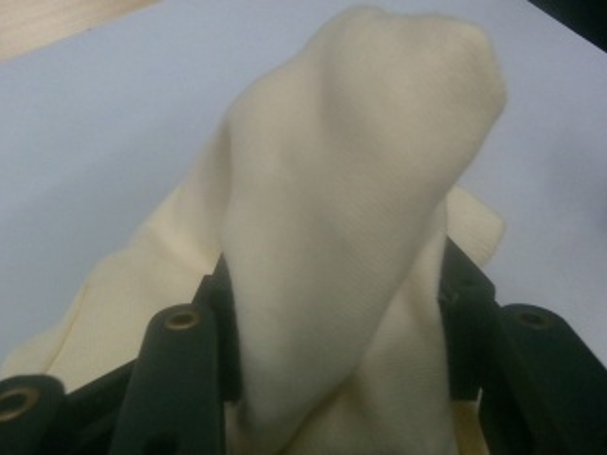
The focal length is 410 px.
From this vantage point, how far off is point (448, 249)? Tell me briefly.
From where the picture was taken, point (448, 249) is about 9.6 centimetres away.
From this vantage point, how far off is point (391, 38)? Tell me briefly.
From where the picture was taken, point (391, 38) is about 7.9 centimetres away.
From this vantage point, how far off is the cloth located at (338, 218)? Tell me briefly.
From where the picture was taken, the cloth located at (338, 218) is about 7.9 centimetres away.
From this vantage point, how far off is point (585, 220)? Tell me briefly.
From where the picture was taken, point (585, 220) is about 32.1 centimetres away.
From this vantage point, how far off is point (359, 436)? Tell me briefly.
From where the picture was taken, point (359, 436) is about 8.4 centimetres away.
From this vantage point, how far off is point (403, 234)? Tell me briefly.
From where the picture was taken, point (403, 234) is about 7.8 centimetres away.
